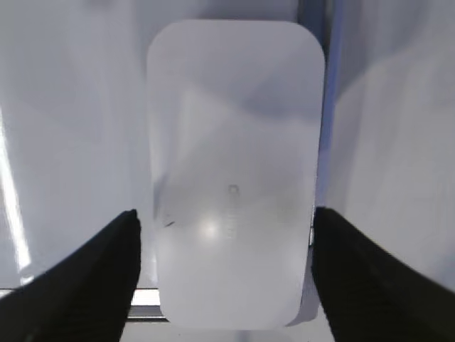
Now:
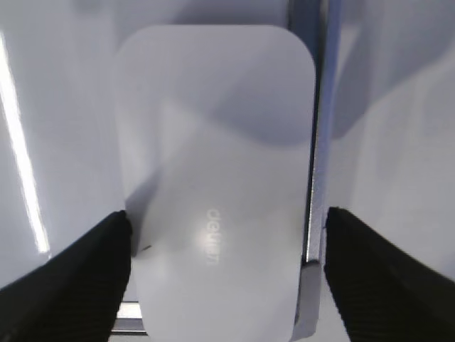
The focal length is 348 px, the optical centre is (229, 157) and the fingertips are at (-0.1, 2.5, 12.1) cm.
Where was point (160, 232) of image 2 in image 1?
[182, 209]
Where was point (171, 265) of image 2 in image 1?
[191, 240]
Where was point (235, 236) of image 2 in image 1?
[251, 211]
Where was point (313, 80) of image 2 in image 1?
[323, 67]
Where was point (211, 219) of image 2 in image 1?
[230, 194]
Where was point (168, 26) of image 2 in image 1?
[197, 20]
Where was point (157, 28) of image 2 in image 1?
[187, 22]
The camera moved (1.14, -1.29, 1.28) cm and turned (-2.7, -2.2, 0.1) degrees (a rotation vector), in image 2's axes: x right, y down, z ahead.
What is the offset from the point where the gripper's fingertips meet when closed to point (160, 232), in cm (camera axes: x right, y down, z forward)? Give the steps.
In image 1: (182, 209)
Lens distortion: small
With the camera's turn undone = (182, 209) rotated by (2.7, 2.2, -0.1) degrees = (196, 192)
Parallax in y = 192 - 232 = -40 px
Pixels from centre = 192 - 157 = 35 px
Depth = (focal length × move down - pixels from centre × move ahead) / parallax = (348 × (-1.29) - 35 × 1.28) / (-40) = (-448.92 - 44.8) / (-40) = -493.72 / (-40) = 12.3 cm
Right of the camera = (x - centre x) × depth / focal length = (160 - 229) × 12.3 / 348 = -2.4 cm
Down from the camera = (y - centre y) × depth / focal length = (232 - 157) × 12.3 / 348 = 2.7 cm
Offset = (right, down, depth) - fingertips = (-2.4, 2.7, 12.3) - (-0.1, 2.5, 12.1) = (-2.3, 0.2, 0.2) cm
Between the fingers? maybe
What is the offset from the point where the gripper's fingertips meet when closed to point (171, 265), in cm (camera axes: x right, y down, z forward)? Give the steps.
In image 1: (191, 240)
Lens distortion: small
With the camera's turn undone = (191, 240) rotated by (2.7, 2.2, -0.1) degrees = (205, 223)
Parallax in y = 223 - 265 = -42 px
Pixels from centre = 223 - 157 = 66 px
Depth = (focal length × move down - pixels from centre × move ahead) / parallax = (348 × (-1.29) - 66 × 1.28) / (-42) = (-448.92 - 84.48) / (-42) = -533.4 / (-42) = 12.7 cm
Right of the camera = (x - centre x) × depth / focal length = (171 - 229) × 12.7 / 348 = -2.1 cm
Down from the camera = (y - centre y) × depth / focal length = (265 - 157) × 12.7 / 348 = 3.9 cm
Offset = (right, down, depth) - fingertips = (-2.1, 3.9, 12.7) - (-0.1, 2.5, 12.1) = (-2.0, 1.4, 0.6) cm
Between the fingers? maybe
